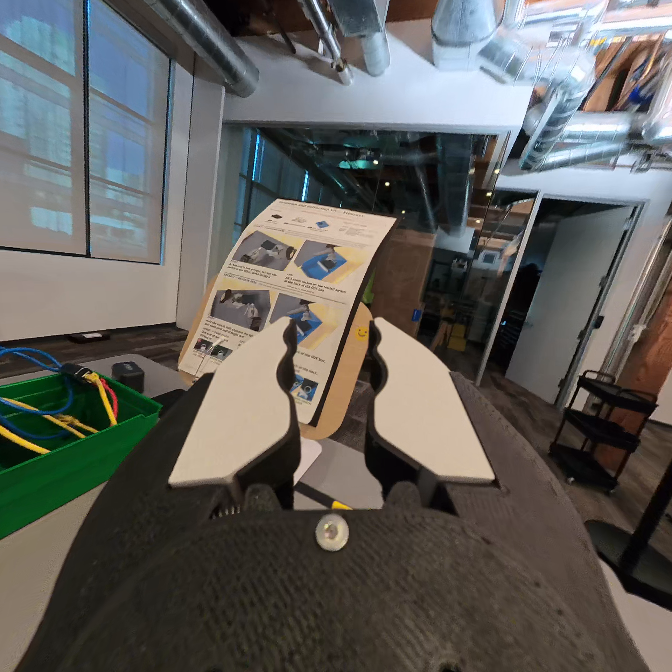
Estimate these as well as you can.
camera range to the green bin @ column 72, row 469: 0.4m
pixel column 105, row 309 observed depth: 2.8m
depth at the small black box @ column 127, row 372: 0.6m
depth separation pixel column 176, row 466 to the instruction sheet @ column 301, row 276: 0.4m
viewer distance to pixel column 14, row 165: 2.1m
pixel column 618, row 292 vs pixel column 20, row 143 depth delta: 1.0m
pixel column 523, row 297 vs pixel column 138, row 53 closest: Pixel column 138, row 53
